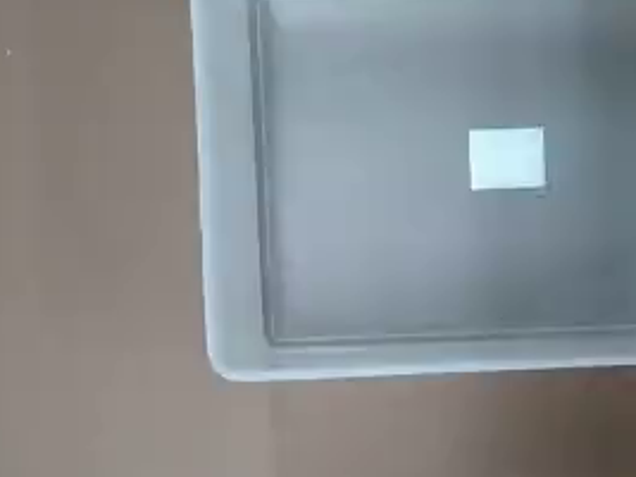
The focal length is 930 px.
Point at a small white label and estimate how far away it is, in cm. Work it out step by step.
Location: (508, 151)
Endpoints: (470, 158), (541, 158)
Size in pixels = 541 - 470 = 71 px
Actual size ≈ 4.4 cm
Depth = focal length · actual size / size in pixels = 930 · 4.4 / 71 = 57.6 cm
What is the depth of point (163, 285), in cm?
56.7
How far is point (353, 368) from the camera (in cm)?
48.6
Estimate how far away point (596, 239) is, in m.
0.57
